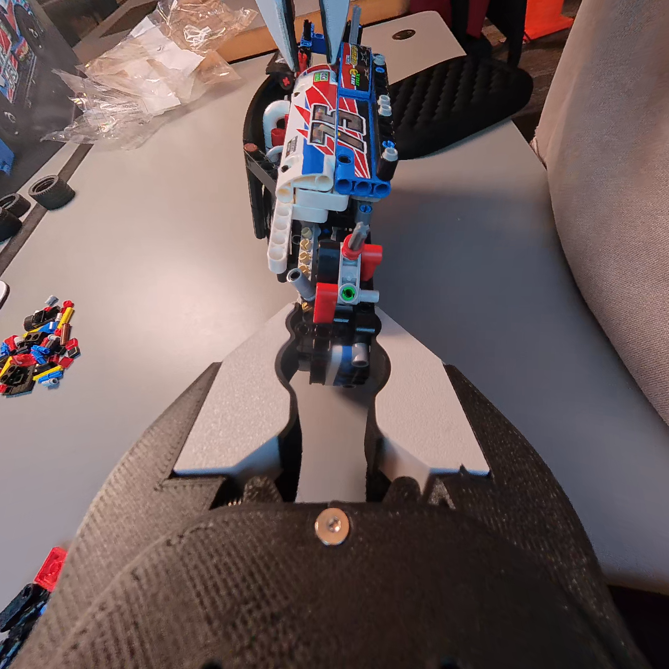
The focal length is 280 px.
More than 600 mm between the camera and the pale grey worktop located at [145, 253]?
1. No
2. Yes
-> 1
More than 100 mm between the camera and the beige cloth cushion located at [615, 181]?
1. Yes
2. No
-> 1
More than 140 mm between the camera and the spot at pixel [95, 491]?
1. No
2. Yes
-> 2
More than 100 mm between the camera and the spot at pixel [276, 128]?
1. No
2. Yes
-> 2
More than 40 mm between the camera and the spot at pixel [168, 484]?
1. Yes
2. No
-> 1
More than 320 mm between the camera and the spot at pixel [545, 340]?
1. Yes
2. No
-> 2
